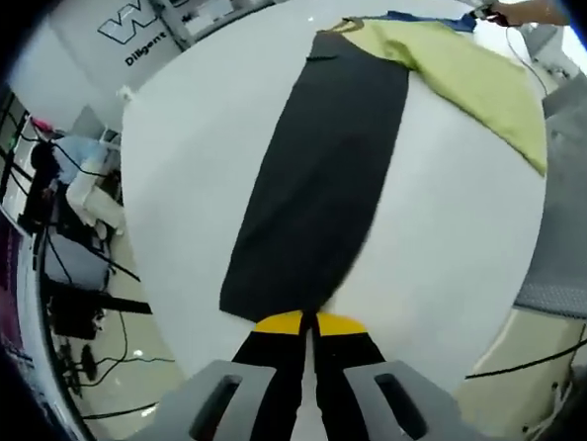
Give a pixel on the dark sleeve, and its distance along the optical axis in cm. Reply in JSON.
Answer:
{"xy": [321, 180], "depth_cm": 15.4}

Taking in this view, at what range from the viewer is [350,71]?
20.9 centimetres

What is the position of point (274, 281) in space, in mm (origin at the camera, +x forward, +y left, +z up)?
(135, 13, -40)

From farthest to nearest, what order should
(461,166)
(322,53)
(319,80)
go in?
(322,53), (319,80), (461,166)

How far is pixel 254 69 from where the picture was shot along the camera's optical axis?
0.279m

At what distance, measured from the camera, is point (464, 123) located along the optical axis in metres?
0.145

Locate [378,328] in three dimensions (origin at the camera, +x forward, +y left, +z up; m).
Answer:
(0.113, -0.053, -0.069)

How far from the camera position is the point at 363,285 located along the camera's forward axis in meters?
0.126

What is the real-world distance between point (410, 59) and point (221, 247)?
32.7 cm

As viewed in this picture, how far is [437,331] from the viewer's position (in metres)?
0.099

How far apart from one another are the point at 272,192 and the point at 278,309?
8.9cm

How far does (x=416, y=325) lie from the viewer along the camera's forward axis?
0.347ft

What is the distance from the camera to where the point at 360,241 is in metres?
0.136

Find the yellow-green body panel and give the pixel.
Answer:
(460, 70)

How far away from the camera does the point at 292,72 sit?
9.58 inches

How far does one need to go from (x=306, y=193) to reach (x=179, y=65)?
73.9 centimetres

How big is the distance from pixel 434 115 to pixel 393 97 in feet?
0.156

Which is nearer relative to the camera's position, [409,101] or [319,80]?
[409,101]

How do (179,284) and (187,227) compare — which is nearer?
(179,284)
